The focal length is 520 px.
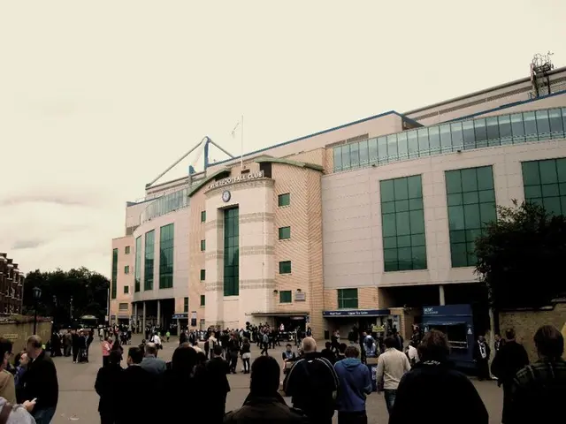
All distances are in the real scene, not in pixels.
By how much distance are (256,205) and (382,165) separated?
13.5 meters

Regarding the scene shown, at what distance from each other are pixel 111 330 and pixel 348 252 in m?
23.7

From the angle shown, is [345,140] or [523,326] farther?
[345,140]

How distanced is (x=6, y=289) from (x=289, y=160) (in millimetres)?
45408

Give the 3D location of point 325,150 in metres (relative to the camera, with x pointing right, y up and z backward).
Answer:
(4.40, 6.30, -53.59)

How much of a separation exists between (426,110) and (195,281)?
117 ft

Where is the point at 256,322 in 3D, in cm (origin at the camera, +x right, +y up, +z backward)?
(-258, -1099, -5178)

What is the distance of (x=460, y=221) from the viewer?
147 ft

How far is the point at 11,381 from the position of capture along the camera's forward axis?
5.66 metres

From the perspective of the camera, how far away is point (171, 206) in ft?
237

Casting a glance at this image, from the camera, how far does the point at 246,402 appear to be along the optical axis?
13.4 ft

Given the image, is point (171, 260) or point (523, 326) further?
point (171, 260)

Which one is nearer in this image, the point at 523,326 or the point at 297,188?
the point at 523,326

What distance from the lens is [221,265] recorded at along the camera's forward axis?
187ft

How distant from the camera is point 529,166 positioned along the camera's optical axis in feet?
141

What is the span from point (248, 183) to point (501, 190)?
24618 mm

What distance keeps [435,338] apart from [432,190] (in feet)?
143

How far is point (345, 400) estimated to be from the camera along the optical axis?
24.1 feet

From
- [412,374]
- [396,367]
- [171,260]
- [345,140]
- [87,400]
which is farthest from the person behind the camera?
[171,260]

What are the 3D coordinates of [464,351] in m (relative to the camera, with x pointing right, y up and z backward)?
(6.82, -5.22, -19.61)

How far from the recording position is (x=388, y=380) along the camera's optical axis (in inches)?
332

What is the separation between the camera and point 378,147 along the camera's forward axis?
4950cm

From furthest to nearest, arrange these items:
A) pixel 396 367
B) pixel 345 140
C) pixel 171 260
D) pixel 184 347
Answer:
pixel 171 260, pixel 345 140, pixel 396 367, pixel 184 347
